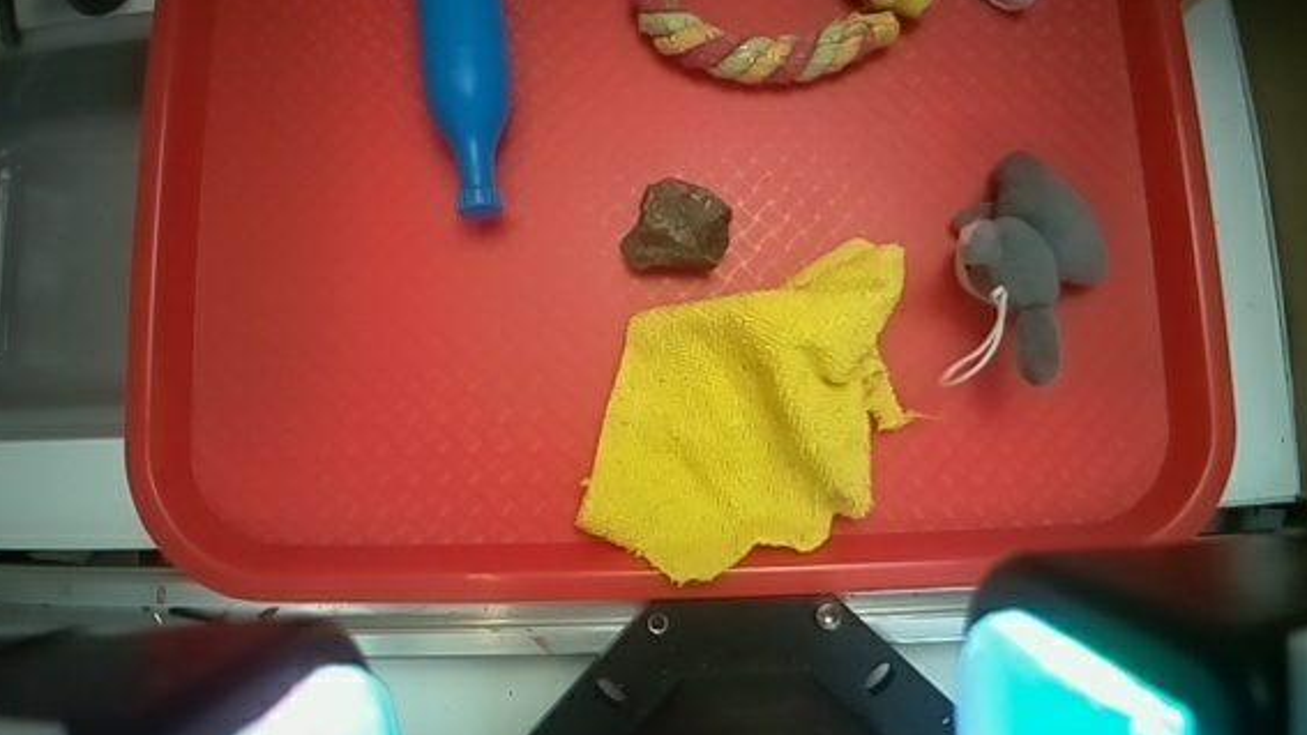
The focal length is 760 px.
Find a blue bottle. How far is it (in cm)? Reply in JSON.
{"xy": [464, 65], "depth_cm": 27.8}
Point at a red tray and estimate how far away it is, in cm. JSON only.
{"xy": [307, 468], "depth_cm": 28.8}
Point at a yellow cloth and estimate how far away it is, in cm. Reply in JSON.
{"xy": [754, 408], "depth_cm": 27.7}
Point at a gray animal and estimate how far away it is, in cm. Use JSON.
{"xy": [1031, 256], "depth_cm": 26.5}
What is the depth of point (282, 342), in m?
0.292
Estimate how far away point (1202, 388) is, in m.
0.290
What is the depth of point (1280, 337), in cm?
30.9
